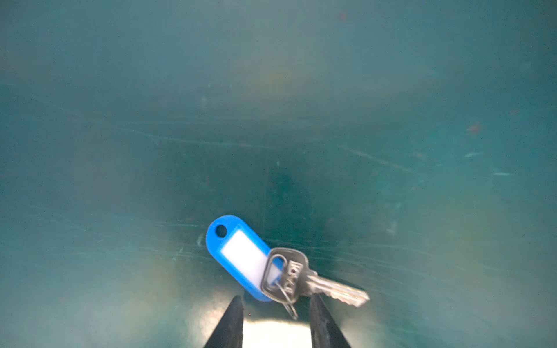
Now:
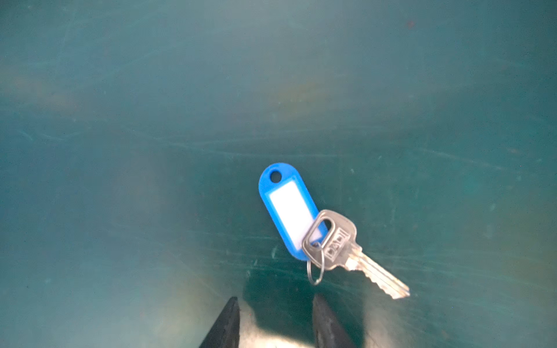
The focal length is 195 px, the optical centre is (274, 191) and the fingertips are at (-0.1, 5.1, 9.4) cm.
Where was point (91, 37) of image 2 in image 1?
out of view
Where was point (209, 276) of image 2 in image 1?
[134, 262]
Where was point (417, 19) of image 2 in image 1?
[349, 14]
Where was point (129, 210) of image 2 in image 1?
[45, 191]
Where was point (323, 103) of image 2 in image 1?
[254, 91]
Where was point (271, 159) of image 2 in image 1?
[199, 146]
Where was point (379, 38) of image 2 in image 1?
[313, 29]
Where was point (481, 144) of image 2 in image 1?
[393, 147]
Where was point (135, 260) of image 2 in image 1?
[54, 245]
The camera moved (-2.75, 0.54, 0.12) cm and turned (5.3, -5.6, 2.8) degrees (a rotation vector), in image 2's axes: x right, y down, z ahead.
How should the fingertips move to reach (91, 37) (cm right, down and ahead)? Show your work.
Same point in image 1: out of view, so can't triangulate
Depth by eye ≈ 12.3 cm
Right of the camera ≈ -11.5 cm
Down from the camera ≈ -9.1 cm
Offset = (right, down, depth) - fingertips = (-11.5, -9.1, 12.3) - (-0.1, 5.1, 9.4) = (-11.4, -14.2, 2.9) cm
Between the fingers? no
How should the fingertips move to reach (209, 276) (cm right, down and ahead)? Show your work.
Same point in image 1: (134, 262)
Lens distortion: small
Without the rotation = (134, 262) rotated by (-5.3, 5.6, -2.8) degrees = (160, 284)
Shift in x = 160 - 209 = -49 px
Pixels from centre = 160 - 274 = -114 px
Depth = (focal length * move right - pixels from centre * move ahead) / shift = (195 * (-2.75) - (-114) * 0.12) / (-49) = (-536.25 - (-13.68)) / (-49) = -522.57 / (-49) = 10.7 cm
Right of the camera ≈ -3.5 cm
Down from the camera ≈ 4.3 cm
Offset = (right, down, depth) - fingertips = (-3.5, 4.3, 10.7) - (-0.1, 5.1, 9.4) = (-3.4, -0.8, 1.3) cm
Between the fingers? no
